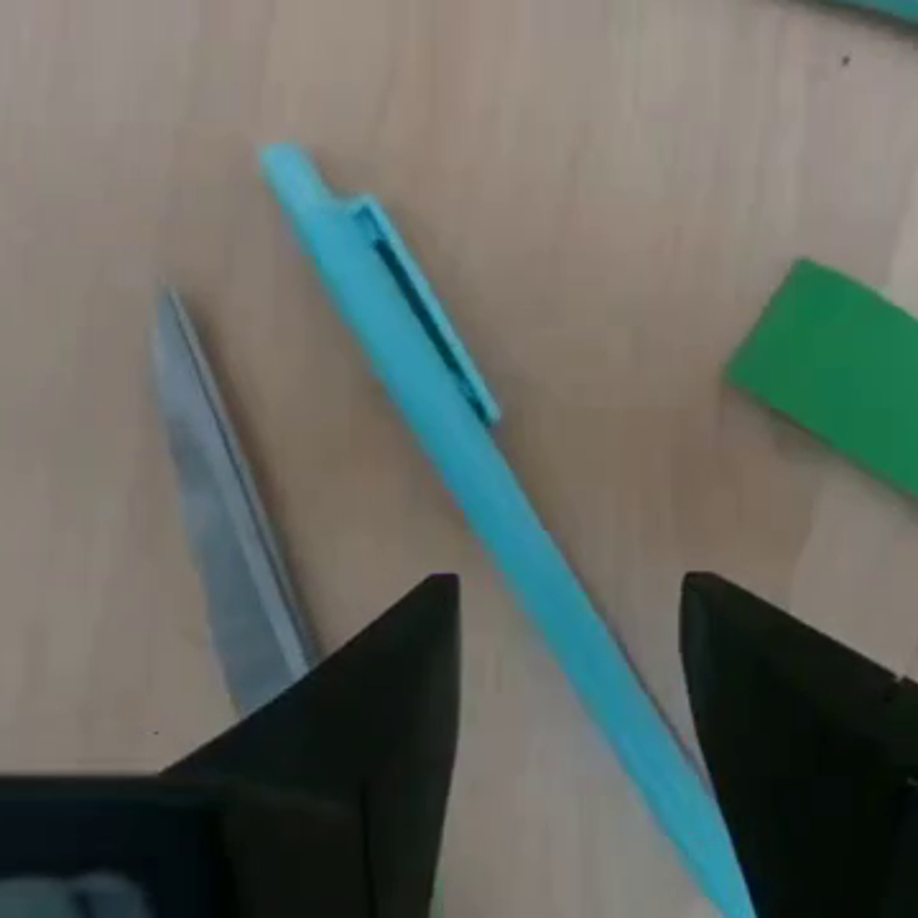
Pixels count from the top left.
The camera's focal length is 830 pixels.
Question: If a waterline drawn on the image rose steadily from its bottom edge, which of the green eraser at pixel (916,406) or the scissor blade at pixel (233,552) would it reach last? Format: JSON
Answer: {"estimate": "the green eraser"}

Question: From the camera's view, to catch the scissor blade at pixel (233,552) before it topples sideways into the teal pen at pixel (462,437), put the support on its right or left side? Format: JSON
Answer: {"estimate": "right"}

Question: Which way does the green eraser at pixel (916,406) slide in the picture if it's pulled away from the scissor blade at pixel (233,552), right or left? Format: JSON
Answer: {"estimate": "right"}

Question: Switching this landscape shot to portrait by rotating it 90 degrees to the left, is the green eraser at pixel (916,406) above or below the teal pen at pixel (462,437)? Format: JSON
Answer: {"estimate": "above"}

